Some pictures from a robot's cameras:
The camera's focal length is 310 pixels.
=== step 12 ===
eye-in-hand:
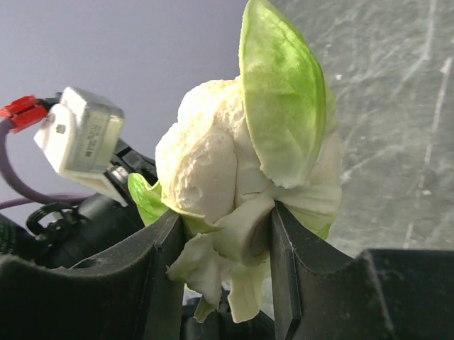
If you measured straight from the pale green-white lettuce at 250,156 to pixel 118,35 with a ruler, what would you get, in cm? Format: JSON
{"answer_cm": 66.7}
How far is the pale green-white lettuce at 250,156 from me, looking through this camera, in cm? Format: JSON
{"answer_cm": 11.7}
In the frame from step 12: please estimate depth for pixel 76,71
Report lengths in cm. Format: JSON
{"answer_cm": 63.7}
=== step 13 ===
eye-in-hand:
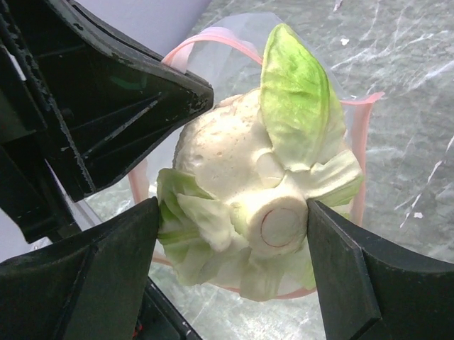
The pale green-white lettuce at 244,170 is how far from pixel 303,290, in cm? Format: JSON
{"answer_cm": 8.0}
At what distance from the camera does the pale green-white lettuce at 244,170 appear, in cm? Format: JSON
{"answer_cm": 14.1}
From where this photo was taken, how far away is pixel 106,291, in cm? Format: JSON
{"answer_cm": 9.4}
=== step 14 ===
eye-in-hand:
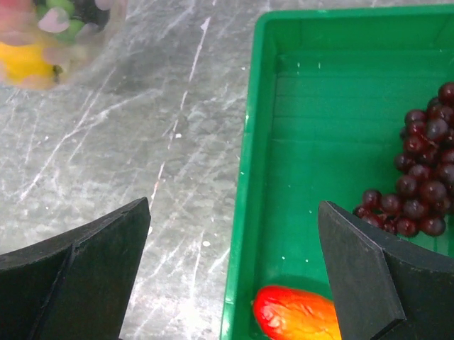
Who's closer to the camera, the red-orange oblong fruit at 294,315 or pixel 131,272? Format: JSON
{"answer": "pixel 131,272"}
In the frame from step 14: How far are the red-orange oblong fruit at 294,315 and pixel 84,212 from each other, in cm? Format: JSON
{"answer_cm": 29.5}
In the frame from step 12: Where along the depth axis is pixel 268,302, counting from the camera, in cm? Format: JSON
{"answer_cm": 54.4}
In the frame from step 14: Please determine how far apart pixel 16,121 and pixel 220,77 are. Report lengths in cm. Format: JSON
{"answer_cm": 32.3}
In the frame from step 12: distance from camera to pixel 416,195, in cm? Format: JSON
{"answer_cm": 36.5}
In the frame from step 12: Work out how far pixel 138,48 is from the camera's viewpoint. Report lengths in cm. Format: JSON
{"answer_cm": 69.3}
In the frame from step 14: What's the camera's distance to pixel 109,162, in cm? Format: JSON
{"answer_cm": 42.3}
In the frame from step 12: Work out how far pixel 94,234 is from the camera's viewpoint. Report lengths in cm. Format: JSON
{"answer_cm": 22.7}
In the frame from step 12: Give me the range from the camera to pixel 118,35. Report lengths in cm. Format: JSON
{"answer_cm": 67.1}
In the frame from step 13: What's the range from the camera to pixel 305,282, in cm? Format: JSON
{"answer_cm": 16.2}
